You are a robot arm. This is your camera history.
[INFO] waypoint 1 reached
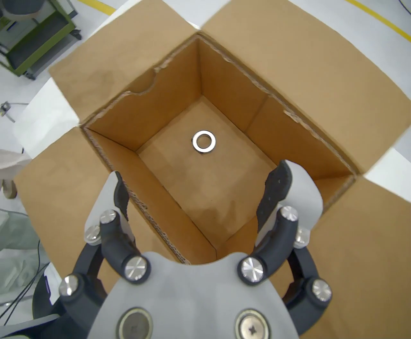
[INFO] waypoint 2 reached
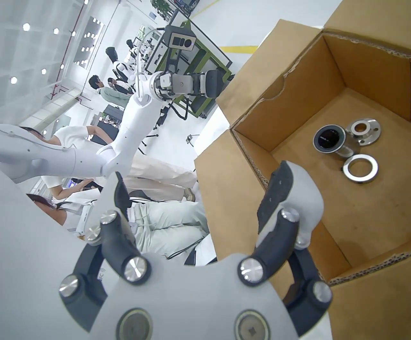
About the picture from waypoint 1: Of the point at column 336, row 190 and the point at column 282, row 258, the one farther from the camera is the point at column 336, row 190.
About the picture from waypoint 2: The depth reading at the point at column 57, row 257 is 26 cm.
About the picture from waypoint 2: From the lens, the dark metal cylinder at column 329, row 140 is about 26 cm away.
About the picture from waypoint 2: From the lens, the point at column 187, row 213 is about 93 cm away.
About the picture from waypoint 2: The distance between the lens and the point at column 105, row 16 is 455 cm.
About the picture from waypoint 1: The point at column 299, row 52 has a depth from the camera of 19 cm.
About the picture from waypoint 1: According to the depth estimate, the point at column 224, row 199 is 33 cm from the camera.
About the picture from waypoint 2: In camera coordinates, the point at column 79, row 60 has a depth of 481 cm.
